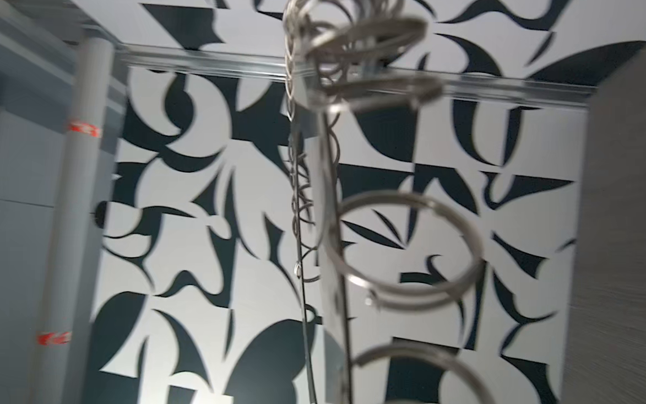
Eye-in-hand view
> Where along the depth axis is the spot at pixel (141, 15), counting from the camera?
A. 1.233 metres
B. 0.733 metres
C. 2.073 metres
B.
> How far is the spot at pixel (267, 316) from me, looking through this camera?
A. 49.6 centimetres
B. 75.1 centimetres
B.
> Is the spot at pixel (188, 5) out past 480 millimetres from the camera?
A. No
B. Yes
B.
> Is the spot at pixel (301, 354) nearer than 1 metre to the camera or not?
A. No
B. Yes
B.
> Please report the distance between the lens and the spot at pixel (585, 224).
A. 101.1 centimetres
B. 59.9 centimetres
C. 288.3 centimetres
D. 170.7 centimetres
B.
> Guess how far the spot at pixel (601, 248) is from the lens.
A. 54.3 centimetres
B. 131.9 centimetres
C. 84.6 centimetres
A.
